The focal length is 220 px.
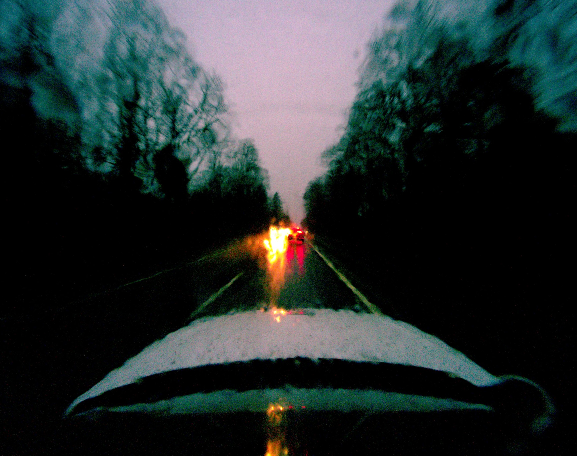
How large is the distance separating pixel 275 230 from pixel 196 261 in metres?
32.6

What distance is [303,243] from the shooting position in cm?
2100

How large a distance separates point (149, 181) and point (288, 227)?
12.0m

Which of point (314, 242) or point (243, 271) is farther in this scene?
point (314, 242)

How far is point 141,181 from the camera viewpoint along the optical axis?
632 inches

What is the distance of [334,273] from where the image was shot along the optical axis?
24.4 feet

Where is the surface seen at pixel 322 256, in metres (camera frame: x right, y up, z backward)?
(1.60, -1.62, -11.75)

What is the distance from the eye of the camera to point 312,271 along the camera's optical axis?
7642mm

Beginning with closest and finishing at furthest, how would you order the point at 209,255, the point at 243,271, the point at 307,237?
the point at 243,271, the point at 209,255, the point at 307,237

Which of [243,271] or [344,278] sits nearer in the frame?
[344,278]

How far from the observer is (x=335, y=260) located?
32.8 feet

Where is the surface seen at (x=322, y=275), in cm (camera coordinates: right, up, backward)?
(95, -156, -694)

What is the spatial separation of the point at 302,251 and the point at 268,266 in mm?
12808

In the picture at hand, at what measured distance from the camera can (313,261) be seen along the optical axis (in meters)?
9.64

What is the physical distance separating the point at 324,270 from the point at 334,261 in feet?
8.40

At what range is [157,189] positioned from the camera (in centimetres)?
2013

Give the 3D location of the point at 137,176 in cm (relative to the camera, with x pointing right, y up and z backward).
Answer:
(-1143, 364, -1589)

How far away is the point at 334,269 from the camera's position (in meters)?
7.91

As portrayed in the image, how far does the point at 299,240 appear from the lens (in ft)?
69.4

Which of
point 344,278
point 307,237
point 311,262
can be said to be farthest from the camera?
point 307,237

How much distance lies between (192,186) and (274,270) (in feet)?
75.7

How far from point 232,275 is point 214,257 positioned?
22.5ft
